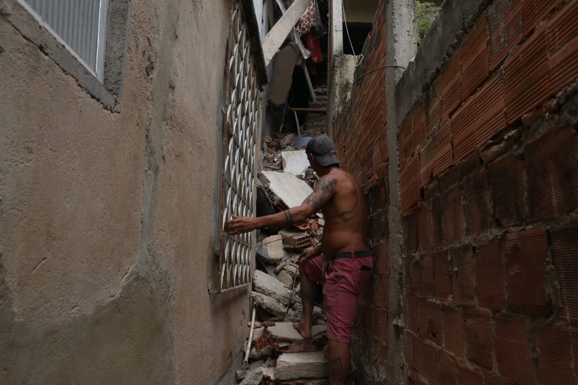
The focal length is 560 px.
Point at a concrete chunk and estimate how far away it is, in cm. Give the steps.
Location: (295, 339)
Opposite edges: (268, 337), (326, 340)
Span in pixels = √((326 - 268)² + (340 - 337)²) = 58 px
Physical span ≈ 39.5 cm
Depth = focal length · physical span / span in pixels = 560 · 39.5 / 58 = 381.4 cm
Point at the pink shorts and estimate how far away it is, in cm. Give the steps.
Location: (340, 290)
Opposite edges: (340, 341), (342, 258)
Span in pixels = √((342 - 340)² + (341 - 258)²) = 83 px
Physical span ≈ 48.5 cm
Depth = focal length · physical span / span in pixels = 560 · 48.5 / 83 = 327.2 cm
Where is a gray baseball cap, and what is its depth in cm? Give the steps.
Location: (322, 150)
Opposite edges: (311, 138), (338, 163)
Span in pixels = √((338 - 311)² + (163 - 138)²) = 37 px
Physical span ≈ 23.4 cm
Depth = focal length · physical span / span in pixels = 560 · 23.4 / 37 = 354.2 cm
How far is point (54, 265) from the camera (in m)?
1.650
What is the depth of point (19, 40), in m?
1.539
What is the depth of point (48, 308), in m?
1.629
